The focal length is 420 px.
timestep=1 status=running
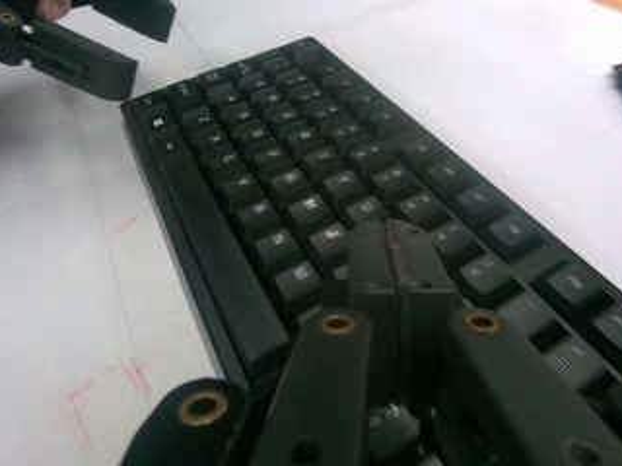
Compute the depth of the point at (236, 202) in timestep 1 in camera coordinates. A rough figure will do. 0.18 m.
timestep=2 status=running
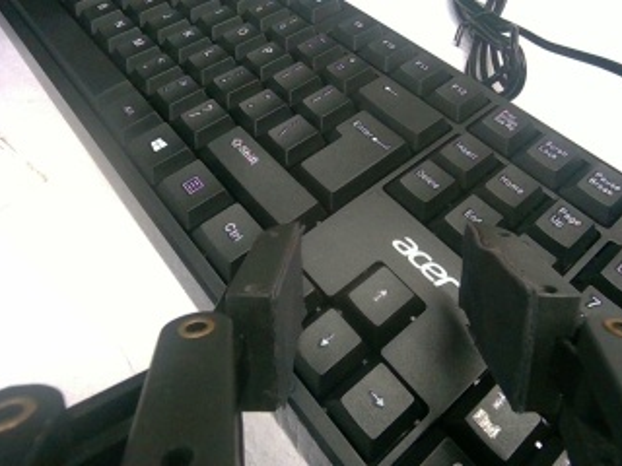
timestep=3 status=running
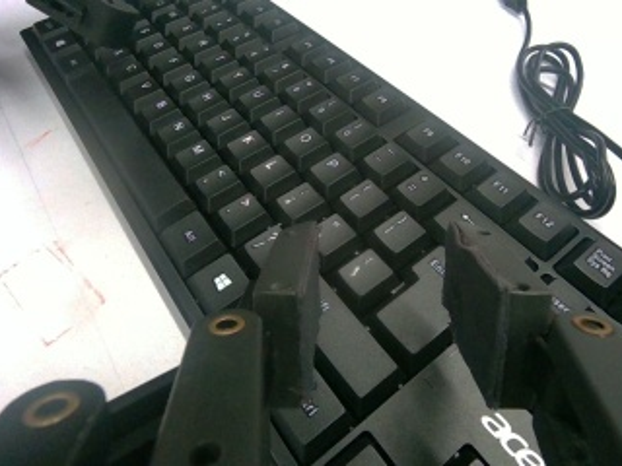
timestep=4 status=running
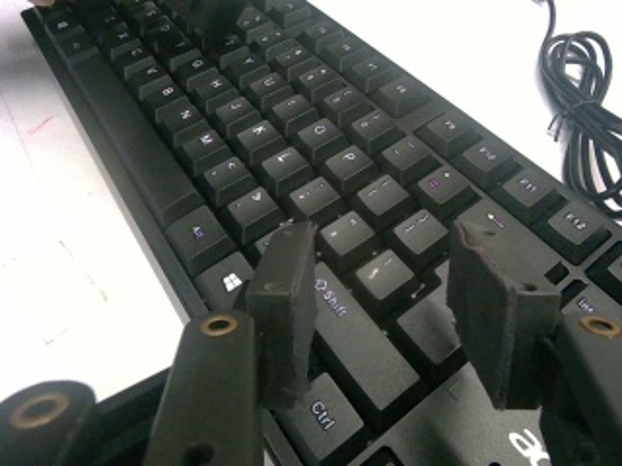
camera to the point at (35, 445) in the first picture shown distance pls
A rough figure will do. 0.14 m.
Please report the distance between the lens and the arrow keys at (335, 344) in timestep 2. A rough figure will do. 0.11 m.
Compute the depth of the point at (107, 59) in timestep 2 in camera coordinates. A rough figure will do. 0.18 m.
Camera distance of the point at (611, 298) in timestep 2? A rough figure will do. 0.11 m.
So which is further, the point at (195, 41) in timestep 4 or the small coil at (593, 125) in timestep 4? The point at (195, 41) in timestep 4.
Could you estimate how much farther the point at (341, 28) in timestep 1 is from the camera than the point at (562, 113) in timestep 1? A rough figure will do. 0.09 m.
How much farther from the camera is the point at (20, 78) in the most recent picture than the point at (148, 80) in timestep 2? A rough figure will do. 0.06 m.
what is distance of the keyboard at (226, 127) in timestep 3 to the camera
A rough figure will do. 0.18 m.
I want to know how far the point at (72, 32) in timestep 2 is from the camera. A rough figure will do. 0.20 m.
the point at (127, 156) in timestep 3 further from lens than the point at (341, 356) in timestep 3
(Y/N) Y.
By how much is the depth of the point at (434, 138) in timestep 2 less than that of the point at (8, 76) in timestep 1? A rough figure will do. 0.17 m.
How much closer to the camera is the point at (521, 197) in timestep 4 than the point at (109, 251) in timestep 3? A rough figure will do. 0.04 m.
